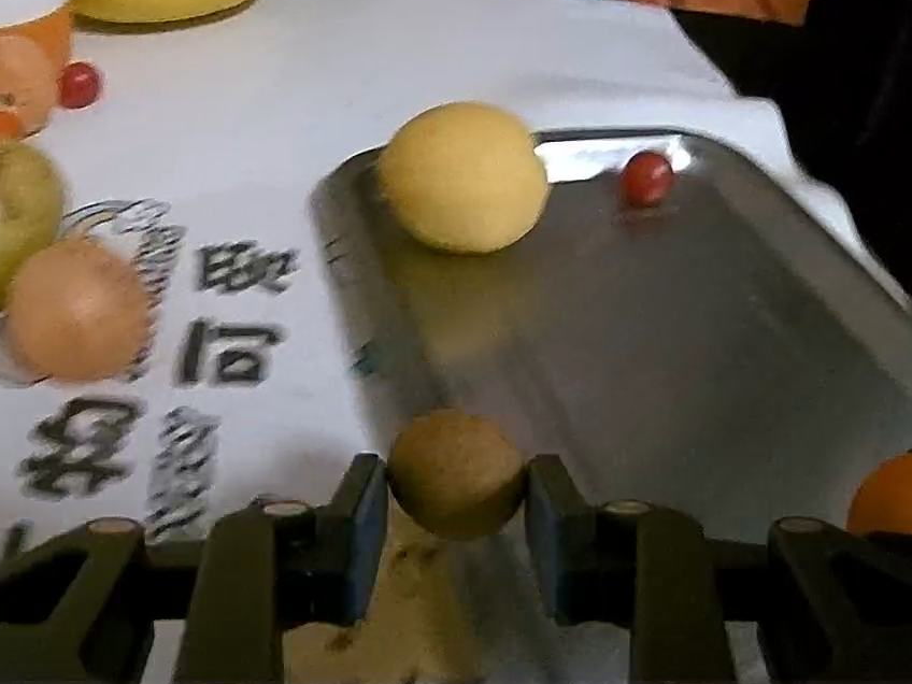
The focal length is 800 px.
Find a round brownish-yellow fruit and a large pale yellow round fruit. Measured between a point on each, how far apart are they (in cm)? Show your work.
Round brownish-yellow fruit: pixel (456, 472), depth ≈ 15.7 cm
Large pale yellow round fruit: pixel (465, 175), depth ≈ 28.6 cm
Gap across the image ≈ 7.7 cm
Depth gap = 28.6 - 15.7 = 12.9 cm
Straight-line distance = sqrt(gap across the image^2 + depth gap^2) = sqrt(7.7^2 + 12.9^2) = 15.0 cm
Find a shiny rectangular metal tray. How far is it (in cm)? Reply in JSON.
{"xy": [674, 332], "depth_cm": 28.8}
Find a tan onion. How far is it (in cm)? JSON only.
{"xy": [77, 310], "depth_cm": 22.1}
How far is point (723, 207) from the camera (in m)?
0.36
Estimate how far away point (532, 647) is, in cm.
17.8
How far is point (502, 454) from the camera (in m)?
0.16
